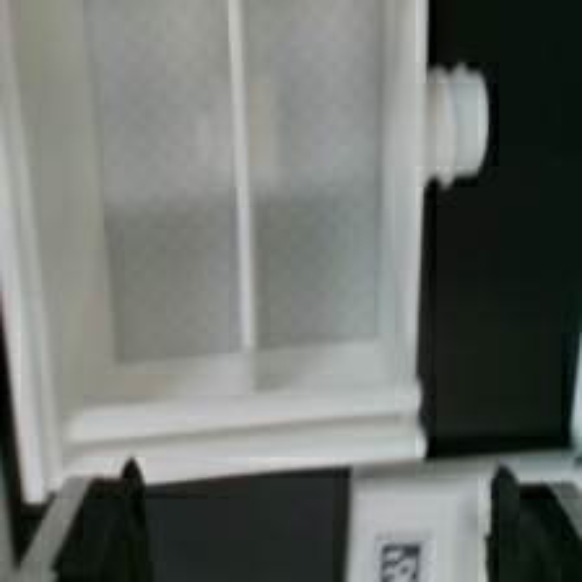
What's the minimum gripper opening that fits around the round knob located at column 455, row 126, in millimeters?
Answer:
22 mm
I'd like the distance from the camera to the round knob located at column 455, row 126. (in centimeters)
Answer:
14.8 cm
